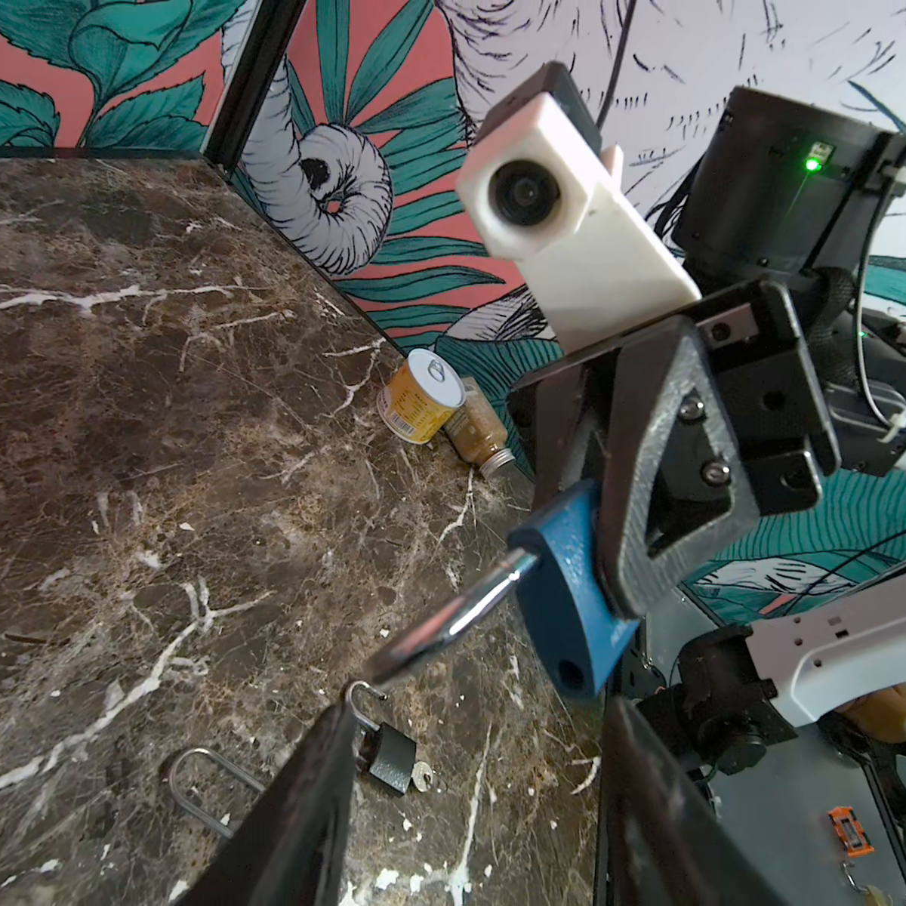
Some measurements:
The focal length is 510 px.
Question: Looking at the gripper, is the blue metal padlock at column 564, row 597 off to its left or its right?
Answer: Right, judging by the image.

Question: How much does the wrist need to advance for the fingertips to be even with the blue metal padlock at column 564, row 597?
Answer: About 0.8in.

